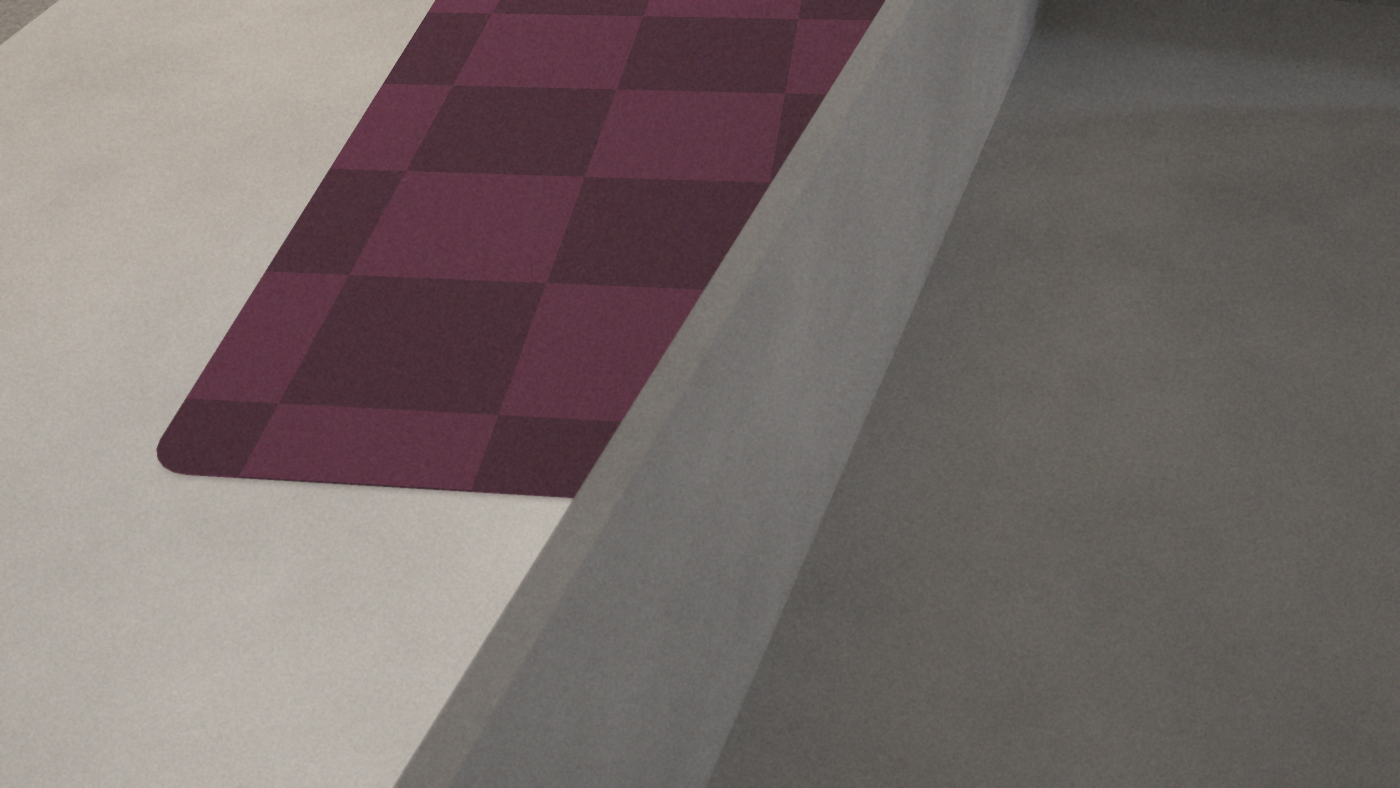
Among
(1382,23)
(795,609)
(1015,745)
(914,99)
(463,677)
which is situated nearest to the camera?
(463,677)

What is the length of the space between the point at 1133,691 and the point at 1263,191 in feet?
0.492

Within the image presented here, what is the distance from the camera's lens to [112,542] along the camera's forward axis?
25.4 centimetres

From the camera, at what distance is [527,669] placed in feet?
0.438

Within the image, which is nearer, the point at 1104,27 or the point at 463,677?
the point at 463,677

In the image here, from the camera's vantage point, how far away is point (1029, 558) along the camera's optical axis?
23.8cm

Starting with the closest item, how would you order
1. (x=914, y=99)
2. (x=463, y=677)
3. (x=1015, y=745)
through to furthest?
(x=463, y=677), (x=1015, y=745), (x=914, y=99)

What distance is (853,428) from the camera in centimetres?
25.8

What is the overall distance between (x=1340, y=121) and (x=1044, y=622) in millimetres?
181

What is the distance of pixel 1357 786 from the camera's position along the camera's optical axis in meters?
0.202

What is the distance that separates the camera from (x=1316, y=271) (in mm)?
297

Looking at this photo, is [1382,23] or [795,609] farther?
[1382,23]

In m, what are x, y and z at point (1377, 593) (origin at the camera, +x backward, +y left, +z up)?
(-0.229, -0.107, -0.031)

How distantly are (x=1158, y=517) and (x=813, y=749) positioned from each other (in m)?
0.076

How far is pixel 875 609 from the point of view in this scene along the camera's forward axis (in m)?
0.231

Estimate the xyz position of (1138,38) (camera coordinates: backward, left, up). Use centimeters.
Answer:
(-38.1, -11.5, 9.3)

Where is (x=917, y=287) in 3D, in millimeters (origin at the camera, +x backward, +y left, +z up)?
(-293, -44, 21)

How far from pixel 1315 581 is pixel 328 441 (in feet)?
0.569

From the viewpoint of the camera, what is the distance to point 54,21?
42.4 centimetres

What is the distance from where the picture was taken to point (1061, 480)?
0.252 m

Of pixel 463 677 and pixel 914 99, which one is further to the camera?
pixel 914 99

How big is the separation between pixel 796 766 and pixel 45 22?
0.338 m

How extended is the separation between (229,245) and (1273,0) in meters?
0.280
